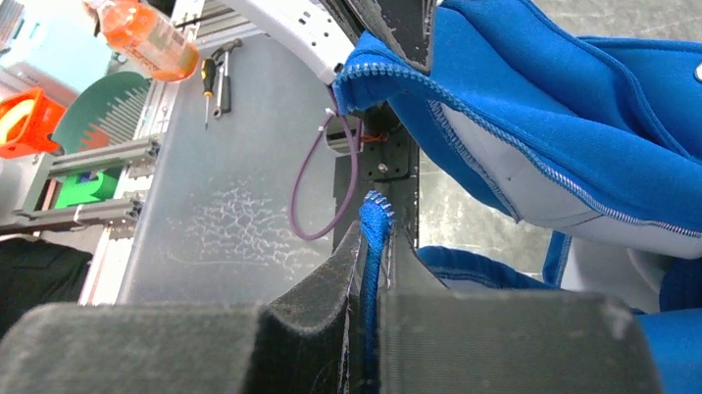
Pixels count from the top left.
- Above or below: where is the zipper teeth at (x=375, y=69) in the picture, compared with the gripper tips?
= above
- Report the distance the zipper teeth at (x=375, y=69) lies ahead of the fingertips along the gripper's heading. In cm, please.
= 2.6
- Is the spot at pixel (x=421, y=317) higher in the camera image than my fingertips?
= no
